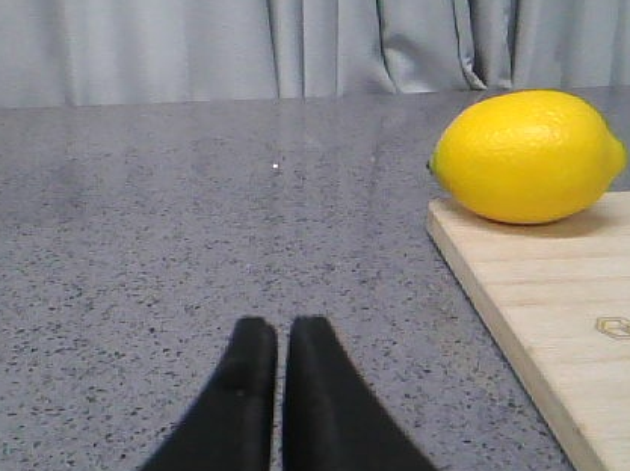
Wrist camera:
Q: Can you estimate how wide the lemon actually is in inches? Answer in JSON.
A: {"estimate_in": 2.9}
